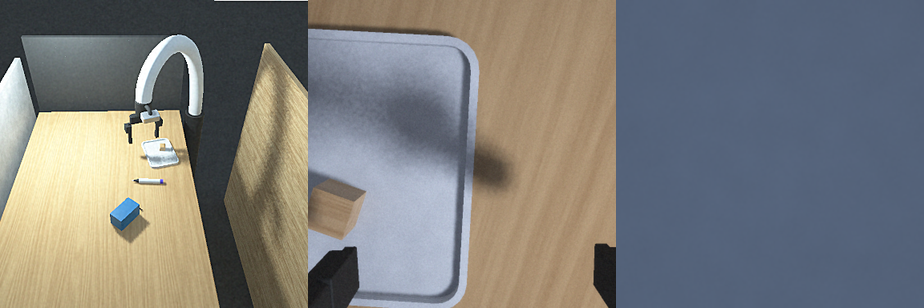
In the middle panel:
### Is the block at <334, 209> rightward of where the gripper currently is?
No.

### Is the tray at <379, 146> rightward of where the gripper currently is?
No.

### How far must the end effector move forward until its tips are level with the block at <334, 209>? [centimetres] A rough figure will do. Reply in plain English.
Along where the gripper points, the separation between its tips and the block at <334, 209> is 4 cm.

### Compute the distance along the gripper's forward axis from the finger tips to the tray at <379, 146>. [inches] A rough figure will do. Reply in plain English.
The remaining forward travel before the fingers are even with the tray at <379, 146> is 3 in.

